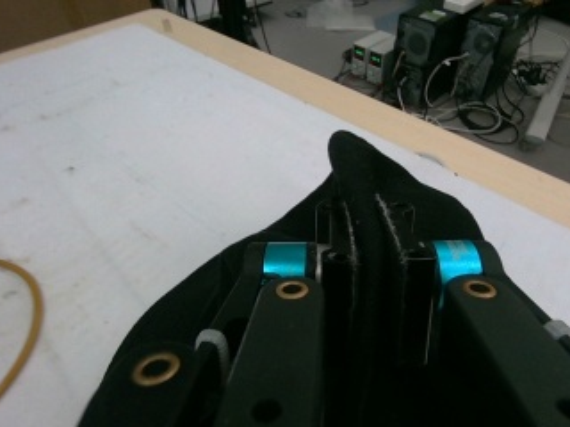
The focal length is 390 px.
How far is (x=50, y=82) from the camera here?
53.8cm

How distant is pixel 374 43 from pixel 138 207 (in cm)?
170.9

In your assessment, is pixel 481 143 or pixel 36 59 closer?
pixel 36 59

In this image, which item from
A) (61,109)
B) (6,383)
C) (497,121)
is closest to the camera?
(6,383)

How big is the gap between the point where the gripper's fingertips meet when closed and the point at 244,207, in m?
0.244

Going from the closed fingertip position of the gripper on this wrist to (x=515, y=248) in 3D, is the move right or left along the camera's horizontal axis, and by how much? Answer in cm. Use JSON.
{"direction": "right", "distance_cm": 16.5}

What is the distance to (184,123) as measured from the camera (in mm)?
450

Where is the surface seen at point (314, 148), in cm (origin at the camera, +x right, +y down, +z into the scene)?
(3.1, -6.7, 40.1)

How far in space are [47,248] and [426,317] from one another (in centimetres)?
33.5

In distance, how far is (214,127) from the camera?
0.441 meters

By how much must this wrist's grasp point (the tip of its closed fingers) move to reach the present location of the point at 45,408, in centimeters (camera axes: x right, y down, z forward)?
(-16.0, 10.9, 13.0)

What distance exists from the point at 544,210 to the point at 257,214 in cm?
25.3

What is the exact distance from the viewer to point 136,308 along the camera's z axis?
0.933 ft

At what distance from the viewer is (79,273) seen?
0.311 meters

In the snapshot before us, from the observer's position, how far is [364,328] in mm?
82

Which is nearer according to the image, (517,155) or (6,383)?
(6,383)

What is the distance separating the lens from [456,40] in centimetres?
151.4

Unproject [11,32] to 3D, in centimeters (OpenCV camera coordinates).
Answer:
(-112.1, -74.6, 169.8)

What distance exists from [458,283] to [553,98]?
1837 mm

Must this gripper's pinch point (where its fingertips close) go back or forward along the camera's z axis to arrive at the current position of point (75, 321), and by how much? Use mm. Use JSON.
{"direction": "forward", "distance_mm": 170}

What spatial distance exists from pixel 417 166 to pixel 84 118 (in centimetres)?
38.0

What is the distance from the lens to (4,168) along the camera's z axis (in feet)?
1.348

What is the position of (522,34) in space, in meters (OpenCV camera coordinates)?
(1.036, -0.782, 1.588)

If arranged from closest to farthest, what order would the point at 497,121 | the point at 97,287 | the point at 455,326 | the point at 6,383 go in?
the point at 455,326 → the point at 6,383 → the point at 97,287 → the point at 497,121

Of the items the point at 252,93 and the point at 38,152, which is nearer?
the point at 38,152

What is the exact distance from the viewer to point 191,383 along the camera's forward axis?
5.3 centimetres

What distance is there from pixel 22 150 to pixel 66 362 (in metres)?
0.271
